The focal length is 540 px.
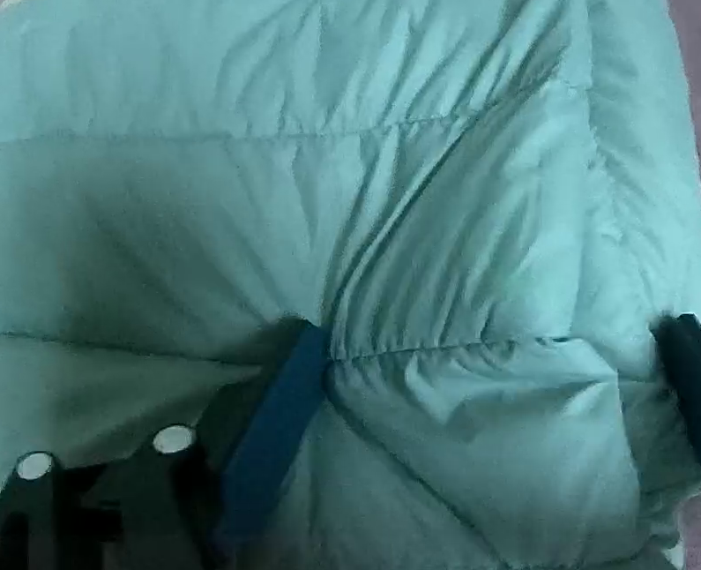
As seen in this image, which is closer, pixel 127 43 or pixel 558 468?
pixel 558 468

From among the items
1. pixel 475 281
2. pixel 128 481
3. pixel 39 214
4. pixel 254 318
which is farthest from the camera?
pixel 39 214

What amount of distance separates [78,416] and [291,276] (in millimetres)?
66

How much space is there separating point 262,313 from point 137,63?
0.100 meters

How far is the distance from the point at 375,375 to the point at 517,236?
38 mm

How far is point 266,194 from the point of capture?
12.4 centimetres

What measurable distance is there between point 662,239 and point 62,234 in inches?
5.97

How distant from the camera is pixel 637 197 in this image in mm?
101

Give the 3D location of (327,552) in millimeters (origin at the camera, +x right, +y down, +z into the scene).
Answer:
(-7, 52, 96)

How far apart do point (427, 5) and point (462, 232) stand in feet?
0.227

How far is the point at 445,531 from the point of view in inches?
3.60

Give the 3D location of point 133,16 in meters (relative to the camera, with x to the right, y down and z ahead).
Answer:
(-0.085, -0.091, 0.170)

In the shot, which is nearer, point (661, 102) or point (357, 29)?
point (661, 102)

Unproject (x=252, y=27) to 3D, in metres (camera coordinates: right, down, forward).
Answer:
(-0.033, -0.074, 0.149)

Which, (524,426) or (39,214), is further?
(39,214)

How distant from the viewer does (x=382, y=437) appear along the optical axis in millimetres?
102

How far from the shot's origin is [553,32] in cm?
11.4

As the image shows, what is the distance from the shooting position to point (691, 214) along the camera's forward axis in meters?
0.100

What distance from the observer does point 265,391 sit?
0.301 ft

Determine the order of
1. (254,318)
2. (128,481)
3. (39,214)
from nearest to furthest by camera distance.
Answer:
(128,481) < (254,318) < (39,214)

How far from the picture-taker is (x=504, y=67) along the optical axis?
0.379 ft

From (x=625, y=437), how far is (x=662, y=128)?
7.0cm

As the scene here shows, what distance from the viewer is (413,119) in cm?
11.9
